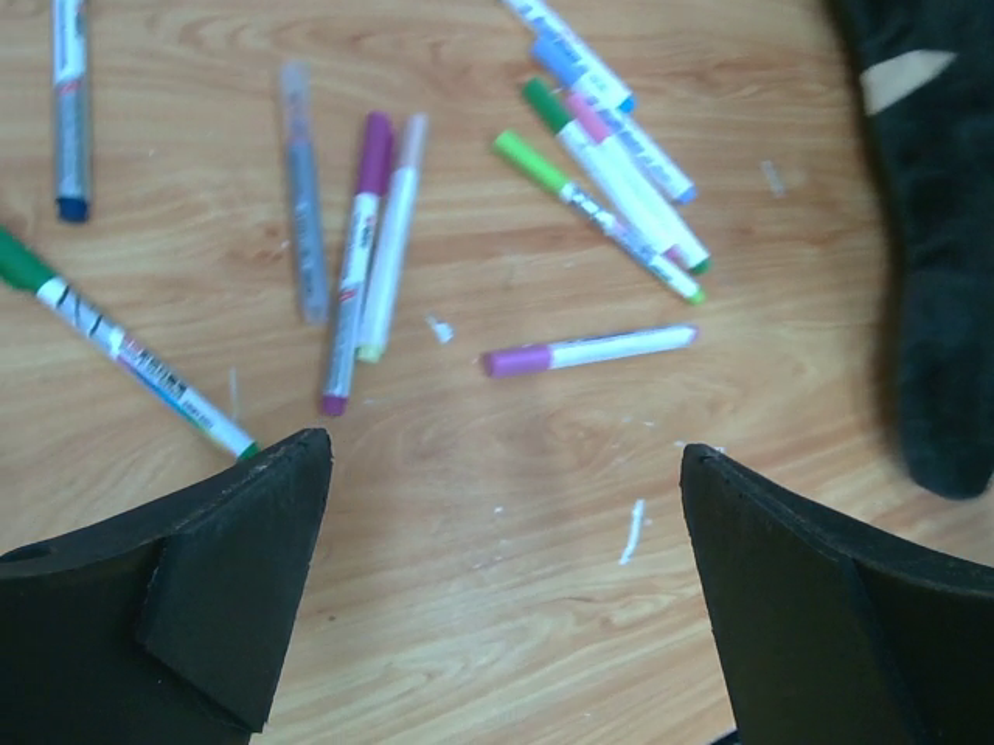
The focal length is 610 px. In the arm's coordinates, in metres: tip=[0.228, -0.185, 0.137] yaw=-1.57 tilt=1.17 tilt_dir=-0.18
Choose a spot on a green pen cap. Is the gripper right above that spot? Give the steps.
Green pen cap: pixel (22, 270)
Where the gripper would land: (393, 489)
Offset right in the image ~ -0.144 m
Offset up in the image ~ 0.069 m
Image right, in the arm's axes = (cos(yaw), sin(yaw)) = (cos(-1.57), sin(-1.57)) = (0.001, -1.000)
Image up, in the arm's axes = (-sin(yaw), cos(yaw)) = (1.000, 0.001)
Move = offset right * image right + offset up * image up = -0.144 * (0.001, -1.000) + 0.069 * (1.000, 0.001) = (0.069, 0.144) m
Goal = tip + move = (0.228, -0.185) + (0.069, 0.144) = (0.297, -0.041) m
Length of the move = sqrt(0.069**2 + 0.144**2) = 0.160 m
Lined up (within 0.02 m)? 0.160 >= 0.02, so no
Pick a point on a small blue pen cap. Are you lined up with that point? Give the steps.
Small blue pen cap: pixel (547, 50)
Where the gripper would land: (393, 489)
Offset right in the image ~ 0.062 m
Offset up in the image ~ 0.238 m
Image right, in the arm's axes = (cos(yaw), sin(yaw)) = (cos(-1.57), sin(-1.57)) = (0.001, -1.000)
Image up, in the arm's axes = (-sin(yaw), cos(yaw)) = (1.000, 0.001)
Move = offset right * image right + offset up * image up = 0.062 * (0.001, -1.000) + 0.238 * (1.000, 0.001) = (0.238, -0.062) m
Goal = tip + move = (0.228, -0.185) + (0.238, -0.062) = (0.466, -0.247) m
Length of the move = sqrt(0.238**2 + (-0.062)**2) = 0.246 m
Lined up (within 0.02 m)? 0.246 >= 0.02, so no
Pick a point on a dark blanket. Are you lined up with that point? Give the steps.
Dark blanket: pixel (920, 53)
Where the gripper would land: (393, 489)
Offset right in the image ~ 0.304 m
Offset up in the image ~ 0.287 m
Image right, in the arm's axes = (cos(yaw), sin(yaw)) = (cos(-1.57), sin(-1.57)) = (0.001, -1.000)
Image up, in the arm's axes = (-sin(yaw), cos(yaw)) = (1.000, 0.001)
Move = offset right * image right + offset up * image up = 0.304 * (0.001, -1.000) + 0.287 * (1.000, 0.001) = (0.287, -0.304) m
Goal = tip + move = (0.228, -0.185) + (0.287, -0.304) = (0.515, -0.489) m
Length of the move = sqrt(0.287**2 + (-0.304)**2) = 0.418 m
Lined up (within 0.02 m)? 0.418 >= 0.02, so no
